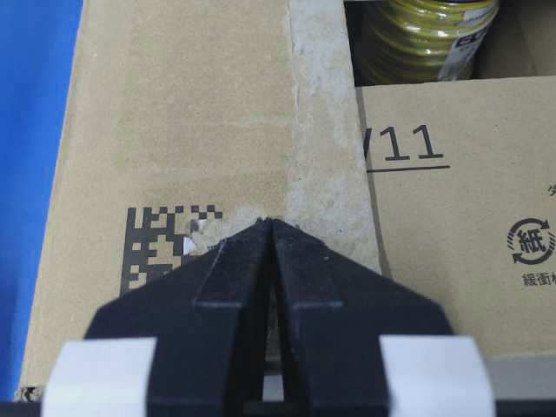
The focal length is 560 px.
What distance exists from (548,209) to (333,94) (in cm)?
7.7

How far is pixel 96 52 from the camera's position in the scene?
19.3 centimetres

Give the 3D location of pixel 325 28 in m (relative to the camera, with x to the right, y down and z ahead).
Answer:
(0.018, -0.066, 0.198)

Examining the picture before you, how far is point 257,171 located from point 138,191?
0.036 meters

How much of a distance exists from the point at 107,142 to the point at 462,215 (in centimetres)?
11.3

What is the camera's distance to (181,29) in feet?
0.648

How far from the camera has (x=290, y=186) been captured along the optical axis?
6.63 inches

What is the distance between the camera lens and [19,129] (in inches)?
13.23

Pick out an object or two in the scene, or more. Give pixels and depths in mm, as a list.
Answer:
- square code (164, 240): 160 mm
- yellow-green roll (429, 36): 297 mm

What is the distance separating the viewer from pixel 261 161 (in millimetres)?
172

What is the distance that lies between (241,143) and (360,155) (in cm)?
3.7

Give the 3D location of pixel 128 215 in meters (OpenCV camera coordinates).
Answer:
(-0.042, 0.000, 0.163)

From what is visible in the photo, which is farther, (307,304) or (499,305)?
(499,305)

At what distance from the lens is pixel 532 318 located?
16.1cm

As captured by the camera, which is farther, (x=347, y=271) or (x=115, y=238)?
(x=115, y=238)

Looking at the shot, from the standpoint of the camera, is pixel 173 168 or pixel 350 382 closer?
pixel 350 382

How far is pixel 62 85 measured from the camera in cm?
35.0

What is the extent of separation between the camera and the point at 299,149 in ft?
0.573
